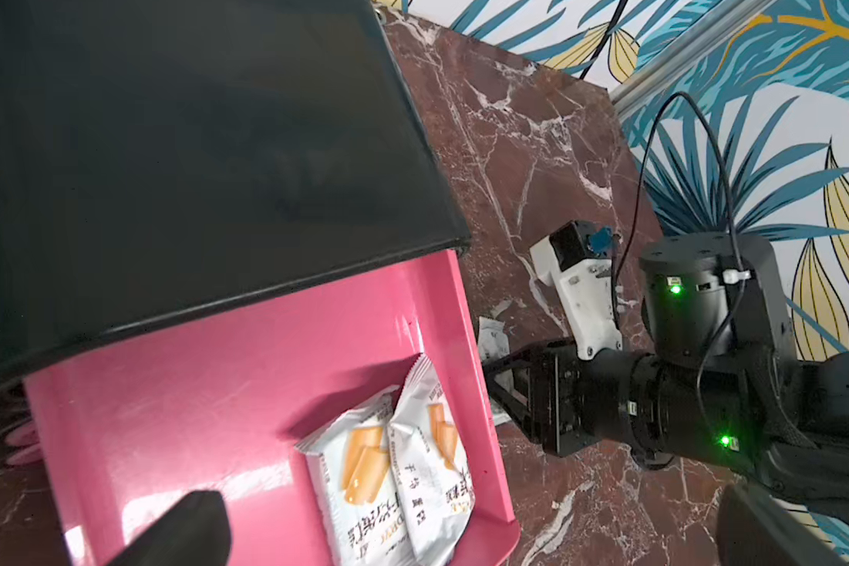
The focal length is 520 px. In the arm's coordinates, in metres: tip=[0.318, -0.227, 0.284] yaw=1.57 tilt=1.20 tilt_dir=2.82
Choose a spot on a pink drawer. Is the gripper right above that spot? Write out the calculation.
Pink drawer: at (214, 394)
Spot straight below the gripper: (283, 546)
Error right in the image ≈ -0.017 m
Error up in the image ≈ 0.052 m
Image right, in the arm's axes = (cos(yaw), sin(yaw)) = (cos(1.57), sin(1.57)) = (0.001, 1.000)
Image up, in the arm's axes = (-sin(yaw), cos(yaw)) = (-1.000, 0.001)
Move = error right * image right + error up * image up = -0.017 * (0.001, 1.000) + 0.052 * (-1.000, 0.001) = (-0.052, -0.017) m
Target = tip + move = (0.318, -0.227) + (-0.052, -0.017) = (0.266, -0.244) m
Distance to move = sqrt((-0.052)^2 + (-0.017)^2) = 0.055 m
Lined up (within 0.02 m)? 0.055 >= 0.02, so no
